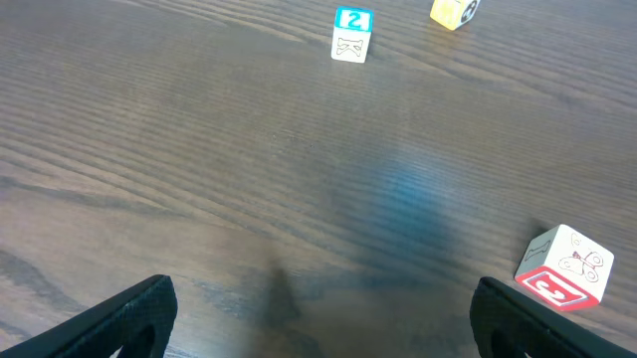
how much to nudge the hand left or right for the block at (562,272)
Give it in inches. Right by 4.9 in
Give the along-axis distance from the fingertip plane to the block at (562,272). Give it in inches. About 2.1 in
